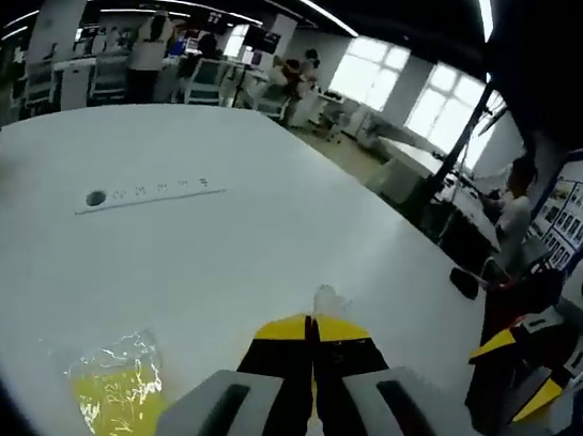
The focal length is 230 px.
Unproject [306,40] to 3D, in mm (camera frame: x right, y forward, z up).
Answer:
(309, 5079, 5151)

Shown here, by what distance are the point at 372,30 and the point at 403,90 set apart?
5.585 ft

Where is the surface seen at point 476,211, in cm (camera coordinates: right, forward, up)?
(72.2, 67.1, 2.0)

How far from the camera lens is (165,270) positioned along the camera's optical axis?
0.245m

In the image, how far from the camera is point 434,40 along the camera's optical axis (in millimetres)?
2520

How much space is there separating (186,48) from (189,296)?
3.332 m

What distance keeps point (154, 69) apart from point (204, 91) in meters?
0.683

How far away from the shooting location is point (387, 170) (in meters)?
2.373

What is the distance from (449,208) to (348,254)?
435 mm

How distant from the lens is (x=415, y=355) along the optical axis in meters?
0.250

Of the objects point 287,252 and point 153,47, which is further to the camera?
point 153,47

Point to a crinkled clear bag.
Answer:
[114, 391]

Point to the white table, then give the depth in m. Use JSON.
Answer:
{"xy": [243, 231], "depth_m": 0.350}

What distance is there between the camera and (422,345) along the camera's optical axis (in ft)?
0.871

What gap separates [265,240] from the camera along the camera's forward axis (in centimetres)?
35.2

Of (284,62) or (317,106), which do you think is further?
(317,106)

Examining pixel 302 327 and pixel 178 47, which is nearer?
pixel 302 327

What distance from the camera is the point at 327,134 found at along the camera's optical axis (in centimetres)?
421.2

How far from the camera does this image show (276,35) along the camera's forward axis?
2670mm
